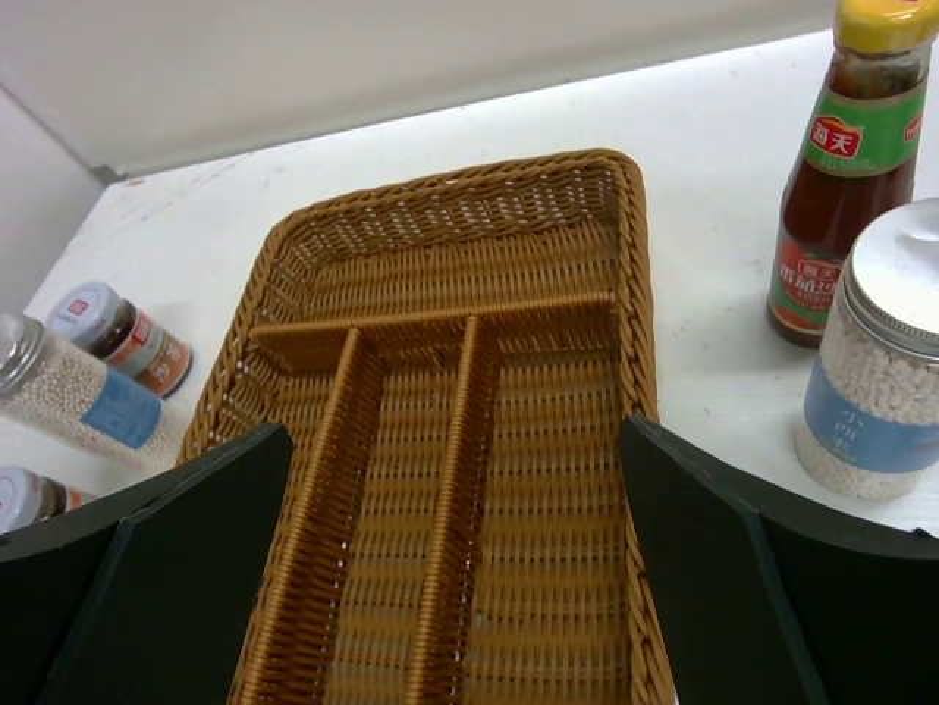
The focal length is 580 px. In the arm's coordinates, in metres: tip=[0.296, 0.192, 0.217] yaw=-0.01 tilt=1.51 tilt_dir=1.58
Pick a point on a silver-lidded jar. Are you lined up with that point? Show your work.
Silver-lidded jar: pixel (869, 425)
Where the gripper would land if lowered straight down: (590, 601)
Offset right in the image: about 0.130 m
Offset up in the image: about 0.037 m
Image right, in the arm's axes = (cos(yaw), sin(yaw)) = (cos(-0.01), sin(-0.01)) = (1.000, -0.010)
Image up, in the arm's axes = (-sin(yaw), cos(yaw)) = (0.010, 1.000)
Move = offset right * image right + offset up * image up = 0.130 * (1.000, -0.010) + 0.037 * (0.010, 1.000) = (0.130, 0.036) m
Goal = tip + move = (0.296, 0.192) + (0.130, 0.036) = (0.426, 0.228) m
Distance to move = sqrt(0.130^2 + 0.036^2) = 0.135 m
Lined up (within 0.02 m)? 0.135 >= 0.02, so no
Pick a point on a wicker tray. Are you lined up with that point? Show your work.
Wicker tray: pixel (442, 331)
Where the gripper would land if lowered straight down: (590, 601)
Offset right in the image: about -0.065 m
Offset up in the image: about 0.160 m
Image right, in the arm's axes = (cos(yaw), sin(yaw)) = (cos(-0.01), sin(-0.01)) = (1.000, -0.010)
Image up, in the arm's axes = (-sin(yaw), cos(yaw)) = (0.010, 1.000)
Move = offset right * image right + offset up * image up = -0.065 * (1.000, -0.010) + 0.160 * (0.010, 1.000) = (-0.063, 0.161) m
Goal = tip + move = (0.296, 0.192) + (-0.063, 0.161) = (0.233, 0.353) m
Distance to move = sqrt((-0.063)^2 + 0.161^2) = 0.173 m
Lined up (within 0.02 m)? 0.173 >= 0.02, so no
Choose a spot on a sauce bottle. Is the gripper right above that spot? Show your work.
Sauce bottle: pixel (853, 175)
Where the gripper would land if lowered straight down: (590, 601)
Offset right in the image: about 0.149 m
Offset up in the image: about 0.123 m
Image right, in the arm's axes = (cos(yaw), sin(yaw)) = (cos(-0.01), sin(-0.01)) = (1.000, -0.010)
Image up, in the arm's axes = (-sin(yaw), cos(yaw)) = (0.010, 1.000)
Move = offset right * image right + offset up * image up = 0.149 * (1.000, -0.010) + 0.123 * (0.010, 1.000) = (0.150, 0.122) m
Goal = tip + move = (0.296, 0.192) + (0.150, 0.122) = (0.446, 0.314) m
Distance to move = sqrt(0.150^2 + 0.122^2) = 0.193 m
Lined up (within 0.02 m)? 0.193 >= 0.02, so no
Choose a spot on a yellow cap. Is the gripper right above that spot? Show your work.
Yellow cap: pixel (869, 25)
Where the gripper would land if lowered straight down: (590, 601)
Offset right in the image: about 0.148 m
Offset up in the image: about 0.130 m
Image right, in the arm's axes = (cos(yaw), sin(yaw)) = (cos(-0.01), sin(-0.01)) = (1.000, -0.010)
Image up, in the arm's axes = (-sin(yaw), cos(yaw)) = (0.010, 1.000)
Move = offset right * image right + offset up * image up = 0.148 * (1.000, -0.010) + 0.130 * (0.010, 1.000) = (0.149, 0.129) m
Goal = tip + move = (0.296, 0.192) + (0.149, 0.129) = (0.445, 0.321) m
Distance to move = sqrt(0.149^2 + 0.129^2) = 0.197 m
Lined up (within 0.02 m)? 0.197 >= 0.02, so no
